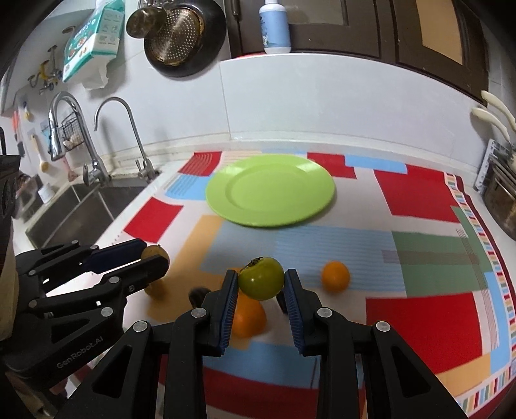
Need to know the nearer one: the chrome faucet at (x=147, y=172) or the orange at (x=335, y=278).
orange
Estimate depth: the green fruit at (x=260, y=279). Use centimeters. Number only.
11.0
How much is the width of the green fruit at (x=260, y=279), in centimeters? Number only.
2.8
